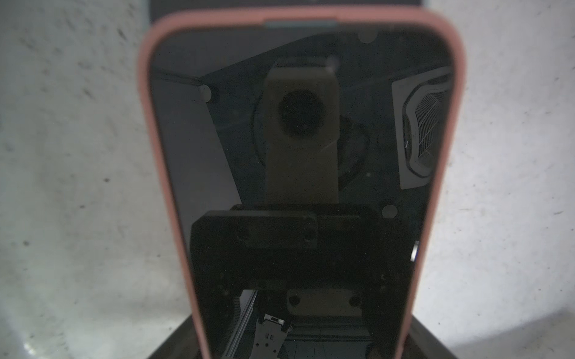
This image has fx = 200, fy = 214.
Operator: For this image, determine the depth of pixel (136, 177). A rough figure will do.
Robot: Approx. 7 centimetres.
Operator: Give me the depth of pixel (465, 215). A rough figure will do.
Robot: Approx. 9 centimetres.
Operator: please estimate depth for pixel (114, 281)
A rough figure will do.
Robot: Approx. 8 centimetres.
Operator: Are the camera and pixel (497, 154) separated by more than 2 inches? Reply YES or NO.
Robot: YES.
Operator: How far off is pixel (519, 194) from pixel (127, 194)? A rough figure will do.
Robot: Approx. 16 centimetres.
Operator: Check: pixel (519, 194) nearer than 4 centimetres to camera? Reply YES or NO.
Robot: NO.
